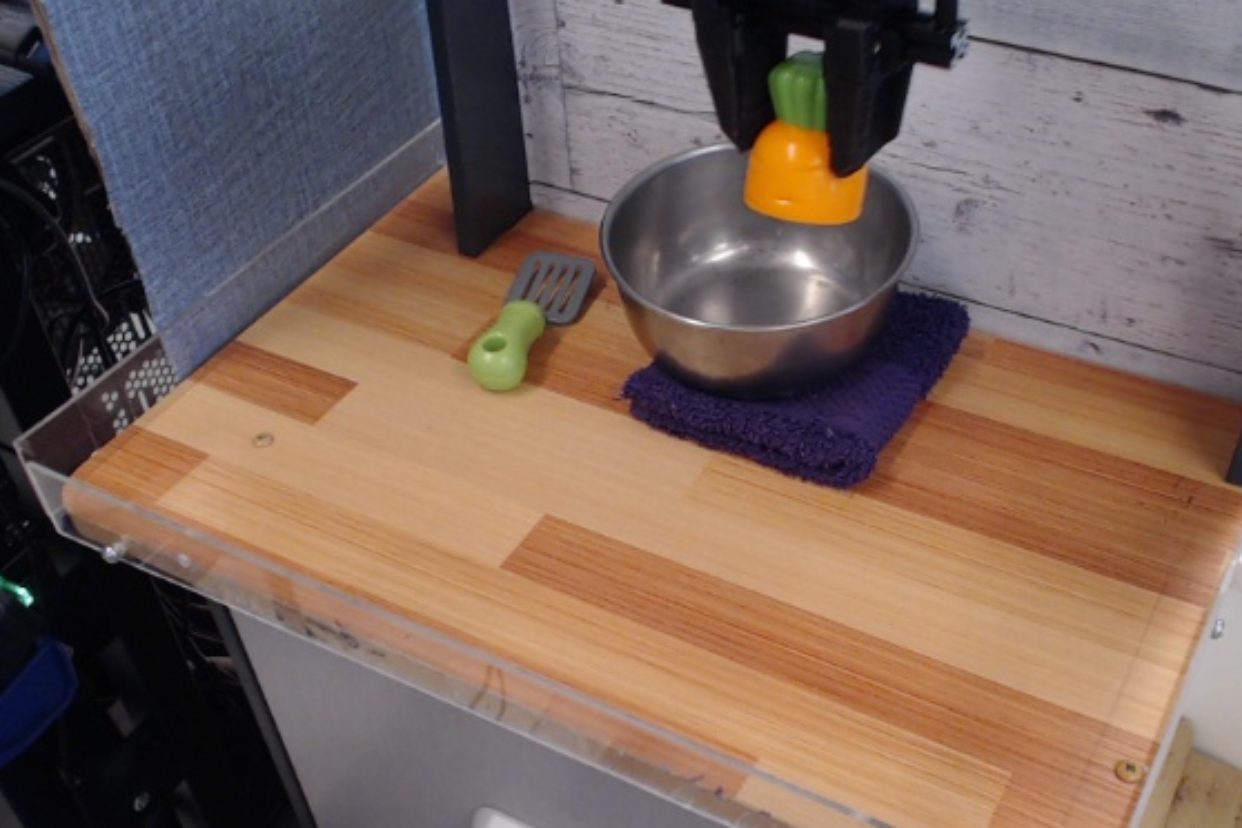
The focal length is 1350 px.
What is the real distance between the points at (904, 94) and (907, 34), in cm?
3.3
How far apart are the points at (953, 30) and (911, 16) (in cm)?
1.3
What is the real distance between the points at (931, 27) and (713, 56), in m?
0.073
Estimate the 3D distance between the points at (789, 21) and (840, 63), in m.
0.026
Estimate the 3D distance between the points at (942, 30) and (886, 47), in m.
0.018
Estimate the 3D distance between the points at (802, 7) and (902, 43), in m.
0.034
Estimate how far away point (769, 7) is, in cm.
40.4
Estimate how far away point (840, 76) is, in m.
0.392
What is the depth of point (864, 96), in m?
0.392
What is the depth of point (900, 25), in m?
0.380
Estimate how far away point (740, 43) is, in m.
0.417
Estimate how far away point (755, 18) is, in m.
0.410
